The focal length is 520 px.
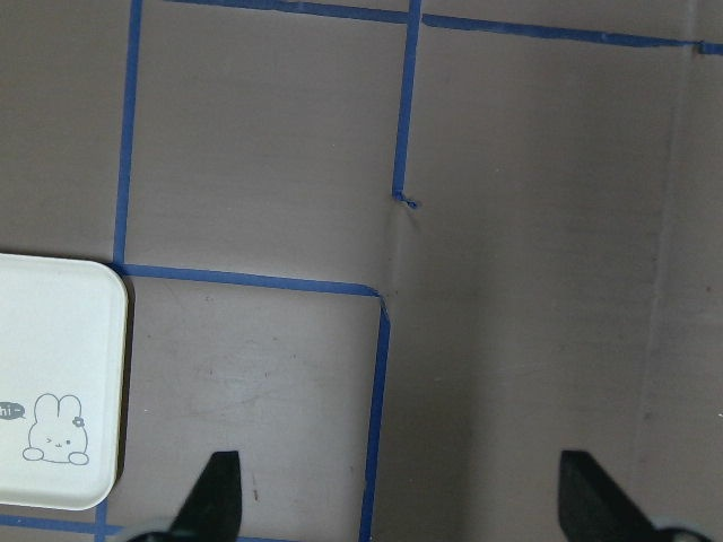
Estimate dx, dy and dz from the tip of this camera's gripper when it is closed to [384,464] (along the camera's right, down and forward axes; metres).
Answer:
(0.006, 0.117, 0.318)

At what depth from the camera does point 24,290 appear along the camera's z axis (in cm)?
46.3

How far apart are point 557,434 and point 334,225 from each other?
0.278 m

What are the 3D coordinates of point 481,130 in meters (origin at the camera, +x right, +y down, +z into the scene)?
(0.104, -0.126, 0.463)

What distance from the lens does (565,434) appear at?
0.479 meters

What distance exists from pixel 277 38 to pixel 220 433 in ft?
1.163

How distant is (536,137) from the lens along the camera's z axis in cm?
46.4

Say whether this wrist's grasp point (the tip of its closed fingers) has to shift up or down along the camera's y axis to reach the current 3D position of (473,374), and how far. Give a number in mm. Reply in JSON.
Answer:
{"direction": "down", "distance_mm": 34}

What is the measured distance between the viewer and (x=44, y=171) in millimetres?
461

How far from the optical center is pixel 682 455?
482 mm

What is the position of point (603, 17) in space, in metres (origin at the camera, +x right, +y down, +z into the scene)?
(0.211, -0.225, 0.460)

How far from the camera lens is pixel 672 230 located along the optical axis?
47.0 centimetres

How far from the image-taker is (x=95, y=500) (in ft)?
1.556

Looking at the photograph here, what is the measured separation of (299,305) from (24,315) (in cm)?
24.5

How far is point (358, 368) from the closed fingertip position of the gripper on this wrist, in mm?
315

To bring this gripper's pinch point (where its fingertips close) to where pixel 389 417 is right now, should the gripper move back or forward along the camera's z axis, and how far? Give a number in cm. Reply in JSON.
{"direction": "forward", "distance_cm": 31.6}

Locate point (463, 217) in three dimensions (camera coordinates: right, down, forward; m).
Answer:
(0.089, -0.050, 0.467)

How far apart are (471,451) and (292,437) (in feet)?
0.539

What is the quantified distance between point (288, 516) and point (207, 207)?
11.45 inches

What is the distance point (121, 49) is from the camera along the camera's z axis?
456 mm

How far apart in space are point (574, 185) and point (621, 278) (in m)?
0.094

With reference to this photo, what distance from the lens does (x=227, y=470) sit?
0.436ft
